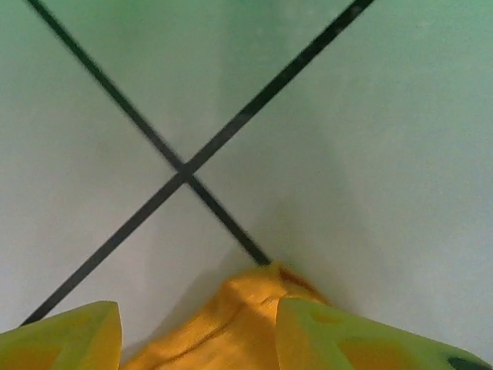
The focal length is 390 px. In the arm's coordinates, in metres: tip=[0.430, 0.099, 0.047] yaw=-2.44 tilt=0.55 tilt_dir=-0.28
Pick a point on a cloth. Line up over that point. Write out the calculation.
Cloth: pixel (217, 364)
Spot straight below the gripper: (222, 292)
Error right in the image ≈ -0.003 m
Error up in the image ≈ -0.024 m
Image right, in the arm's axes = (cos(yaw), sin(yaw)) = (cos(-2.44), sin(-2.44)) = (-0.764, -0.645)
Image up, in the arm's axes = (-sin(yaw), cos(yaw)) = (0.645, -0.764)
Move = error right × image right + error up × image up = -0.003 × (-0.764, -0.645) + (-0.024) × (0.645, -0.764) = (-0.013, 0.020) m
Target = tip + move = (0.430, 0.099) + (-0.013, 0.020) = (0.417, 0.119) m
Length of the move = √((-0.013)² + 0.020²) = 0.024 m
Lined up before the move (within 0.02 m)? 0.024 ≥ 0.02, so no
